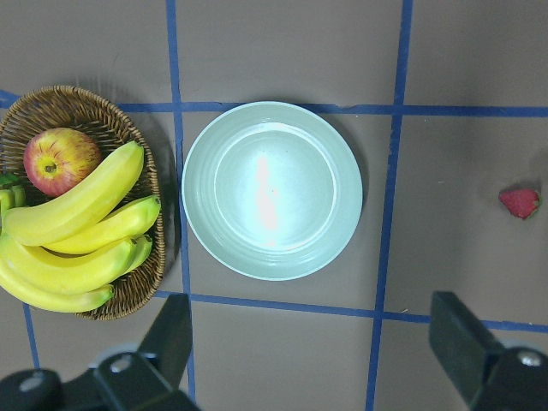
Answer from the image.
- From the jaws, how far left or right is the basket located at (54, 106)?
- left: 27.0 cm
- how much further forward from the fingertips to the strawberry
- ~24.0 cm
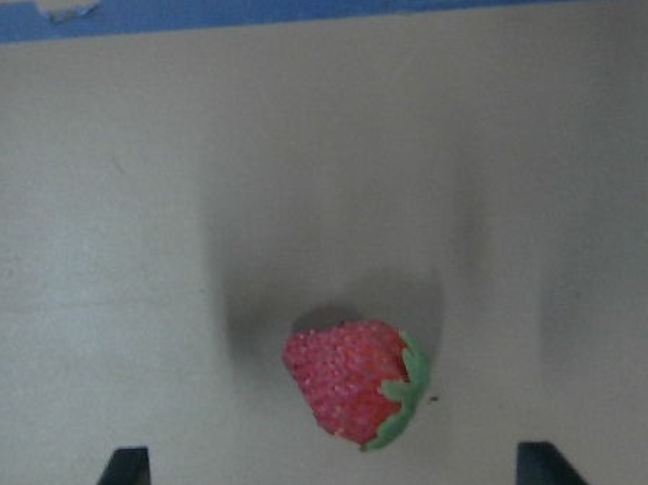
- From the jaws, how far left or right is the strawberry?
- right: 0.8 cm
